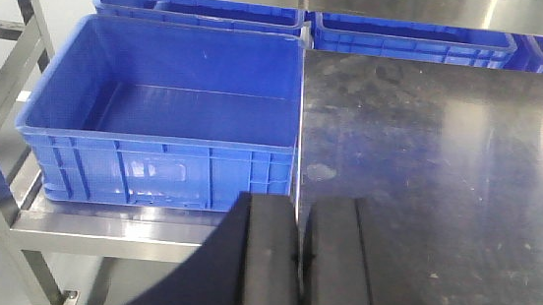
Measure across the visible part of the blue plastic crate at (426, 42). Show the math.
Real size ≈ 41.0 cm
Opposite edges: (314, 30), (514, 52)
Size in the image = √((514 - 314)² + (52 - 30)²) = 201 px
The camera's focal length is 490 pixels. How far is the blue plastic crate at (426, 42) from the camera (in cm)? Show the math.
Distance = focal length · real size / size in the image = 490 · 41.0 / 201 = 100.0 cm
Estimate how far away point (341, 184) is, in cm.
38.3
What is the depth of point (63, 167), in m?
0.771
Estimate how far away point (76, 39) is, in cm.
87.4
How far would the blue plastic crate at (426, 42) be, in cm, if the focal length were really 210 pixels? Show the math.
Distance = focal length · real size / size in the image = 210 · 41.0 / 201 = 42.8 cm
